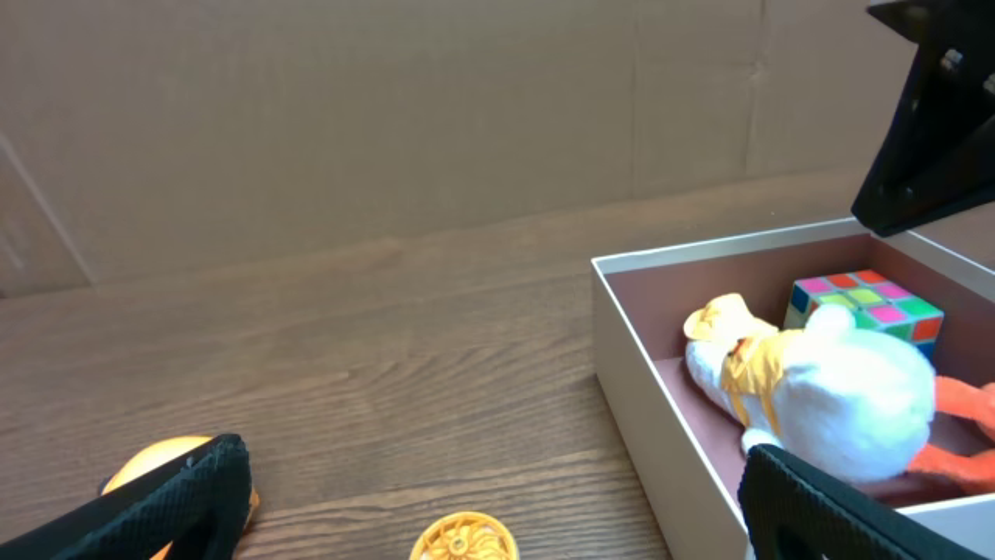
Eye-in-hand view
How far is the multicoloured puzzle cube laterally from where the fingertips are?
Answer: The sideways correction needed to align the end effector with the multicoloured puzzle cube is 22.6 cm right.
Distance of the white toy from the gripper fingertips?
Answer: Right now, the white toy is 20.7 cm from the gripper tips.
how far is the multicoloured puzzle cube in front of gripper along the direction its pointing
Answer: In the pointing direction, the distance still to close between the jaws and the multicoloured puzzle cube is 18.0 cm.
How deep is the yellow disc near x=468, y=535 relative to the fingertips, in the gripper's pointing direction?
Answer: The approach depth from the fingertips to the yellow disc near x=468, y=535 is about 9.1 cm.
